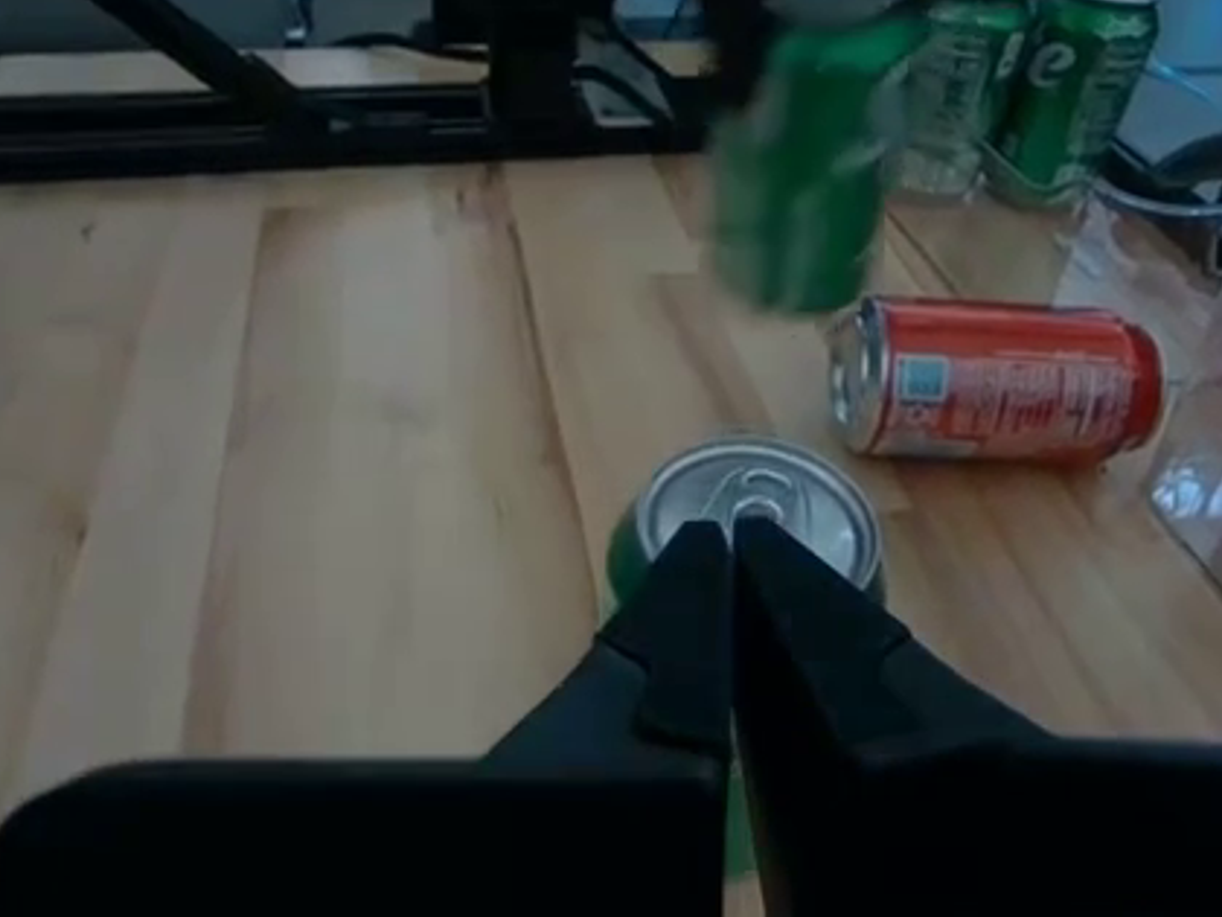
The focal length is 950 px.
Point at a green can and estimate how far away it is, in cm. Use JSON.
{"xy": [1101, 24], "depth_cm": 49.3}
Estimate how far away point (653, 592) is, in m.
0.08
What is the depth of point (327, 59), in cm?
66.5
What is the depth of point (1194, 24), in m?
3.26
